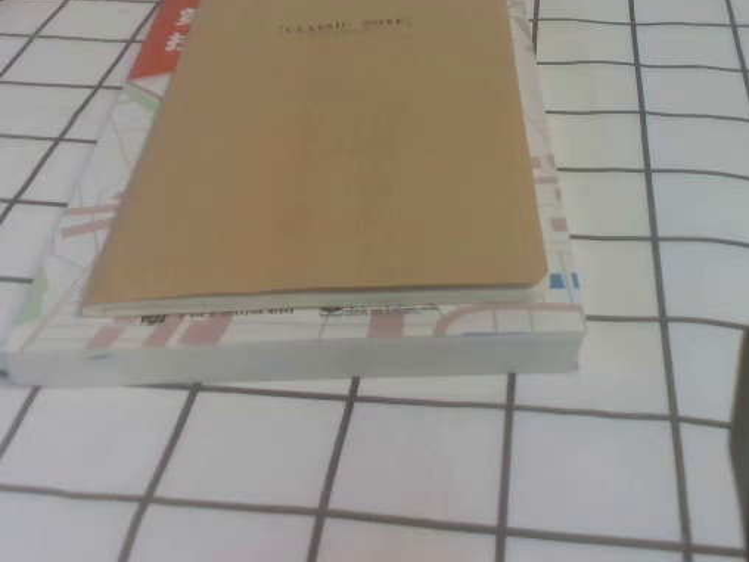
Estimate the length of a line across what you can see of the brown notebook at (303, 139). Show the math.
Real size ≈ 14.2 cm
Edges: (146, 146), (524, 131)
Size in the image = sqrt((524 - 146)^2 + (146 - 131)^2) = 378 px
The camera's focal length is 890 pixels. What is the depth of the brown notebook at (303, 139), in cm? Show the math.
Distance from the camera = focal length * real size / size in the image = 890 * 14.2 / 378 = 33.4 cm
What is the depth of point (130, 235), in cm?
29.7
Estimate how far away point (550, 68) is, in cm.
41.5
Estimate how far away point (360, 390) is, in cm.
27.4
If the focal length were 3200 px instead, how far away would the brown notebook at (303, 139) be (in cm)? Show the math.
Distance from the camera = focal length * real size / size in the image = 3200 * 14.2 / 378 = 120.2 cm
